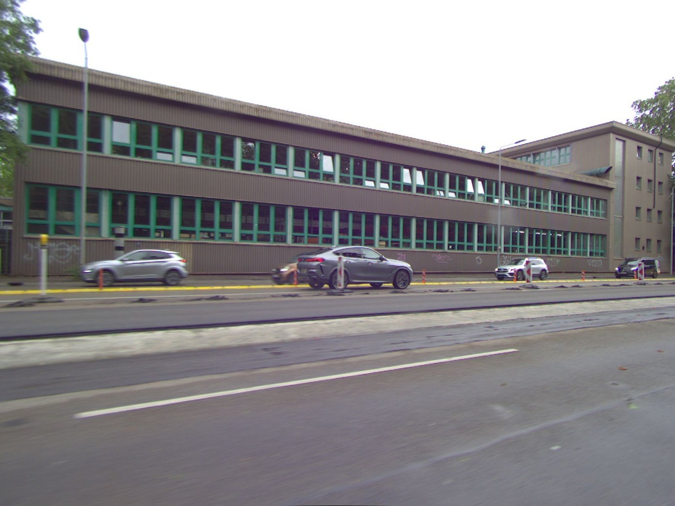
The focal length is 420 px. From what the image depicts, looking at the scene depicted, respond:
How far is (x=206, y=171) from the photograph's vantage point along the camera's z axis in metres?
25.1

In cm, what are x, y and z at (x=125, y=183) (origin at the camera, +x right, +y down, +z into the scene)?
(-1169, -369, 2300)

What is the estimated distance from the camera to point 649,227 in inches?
2105

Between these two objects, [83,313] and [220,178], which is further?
[220,178]

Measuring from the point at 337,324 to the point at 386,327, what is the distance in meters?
0.94

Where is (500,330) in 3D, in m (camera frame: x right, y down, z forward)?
(3.09, 1.41, 7.85)

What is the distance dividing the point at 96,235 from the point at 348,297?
17.3m

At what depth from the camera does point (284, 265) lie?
48.6 ft

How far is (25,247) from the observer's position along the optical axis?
2071cm

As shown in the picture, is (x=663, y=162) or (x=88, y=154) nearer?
(x=88, y=154)

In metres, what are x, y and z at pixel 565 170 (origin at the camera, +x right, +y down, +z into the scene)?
(23.91, -8.33, 43.53)

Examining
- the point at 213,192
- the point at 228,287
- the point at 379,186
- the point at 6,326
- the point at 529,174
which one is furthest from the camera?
the point at 529,174

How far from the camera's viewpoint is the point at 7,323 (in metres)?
6.71

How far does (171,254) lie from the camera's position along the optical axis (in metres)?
18.3

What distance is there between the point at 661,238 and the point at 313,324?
6435cm

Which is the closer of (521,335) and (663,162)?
(521,335)

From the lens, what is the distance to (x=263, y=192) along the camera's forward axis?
27.0m

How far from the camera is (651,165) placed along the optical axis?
53721mm

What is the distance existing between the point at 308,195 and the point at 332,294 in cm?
1767

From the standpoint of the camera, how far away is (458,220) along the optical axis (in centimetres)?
4197

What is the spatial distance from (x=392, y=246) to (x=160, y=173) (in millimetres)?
17154

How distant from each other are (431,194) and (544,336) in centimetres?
2813

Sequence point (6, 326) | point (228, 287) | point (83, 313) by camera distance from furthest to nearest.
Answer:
point (228, 287) → point (83, 313) → point (6, 326)
